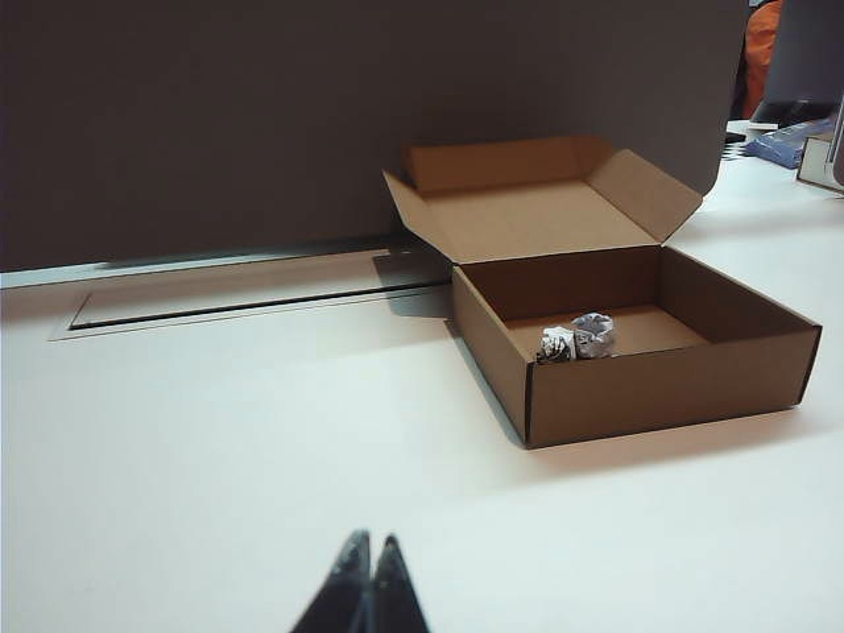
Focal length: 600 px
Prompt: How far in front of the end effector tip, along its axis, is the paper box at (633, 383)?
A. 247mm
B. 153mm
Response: A

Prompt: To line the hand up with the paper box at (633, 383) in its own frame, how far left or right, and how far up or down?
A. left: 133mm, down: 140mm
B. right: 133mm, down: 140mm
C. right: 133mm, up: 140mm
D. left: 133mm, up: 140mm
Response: B

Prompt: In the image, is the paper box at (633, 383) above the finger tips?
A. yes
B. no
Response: A

